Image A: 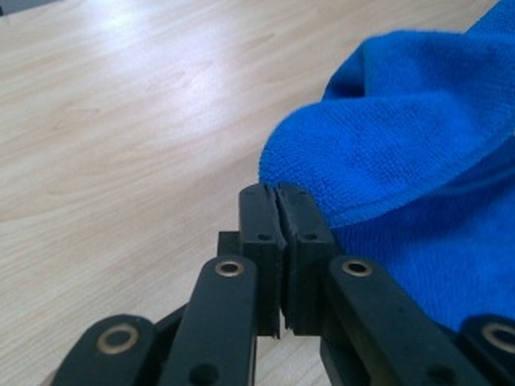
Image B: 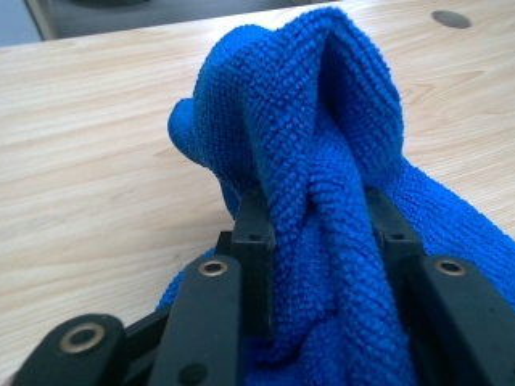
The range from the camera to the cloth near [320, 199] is 8.7 centimetres.
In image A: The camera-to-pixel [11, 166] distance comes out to 20.0 centimetres.
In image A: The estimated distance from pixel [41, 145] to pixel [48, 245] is 7.8 centimetres.
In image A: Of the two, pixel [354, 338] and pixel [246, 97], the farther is pixel [246, 97].
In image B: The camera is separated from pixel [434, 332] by 6.2 centimetres.
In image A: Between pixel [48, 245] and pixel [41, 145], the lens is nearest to pixel [48, 245].
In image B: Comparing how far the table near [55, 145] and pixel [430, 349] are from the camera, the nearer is pixel [430, 349].
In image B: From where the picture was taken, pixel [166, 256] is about 19.4 centimetres away.
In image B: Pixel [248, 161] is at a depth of 11.0 centimetres.
